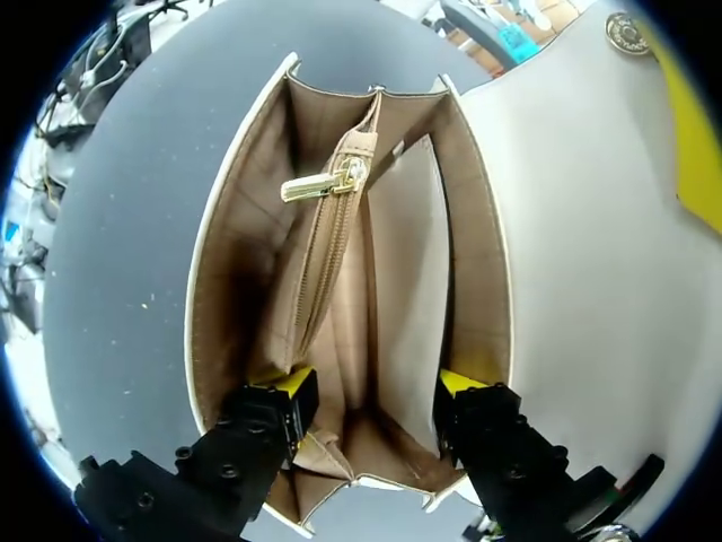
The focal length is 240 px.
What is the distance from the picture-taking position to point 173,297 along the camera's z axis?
123 mm

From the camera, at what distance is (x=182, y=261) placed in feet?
0.418

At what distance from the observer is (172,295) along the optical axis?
12.3 cm

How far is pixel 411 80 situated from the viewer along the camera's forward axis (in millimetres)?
239

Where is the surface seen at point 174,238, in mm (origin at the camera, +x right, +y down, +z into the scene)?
(-142, -30, 124)

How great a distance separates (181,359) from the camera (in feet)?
0.403

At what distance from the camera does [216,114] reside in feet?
0.435

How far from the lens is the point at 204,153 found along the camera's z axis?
0.434 feet

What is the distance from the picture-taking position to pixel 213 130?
0.438 feet

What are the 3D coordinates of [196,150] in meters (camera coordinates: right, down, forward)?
(-0.139, -0.102, 0.128)
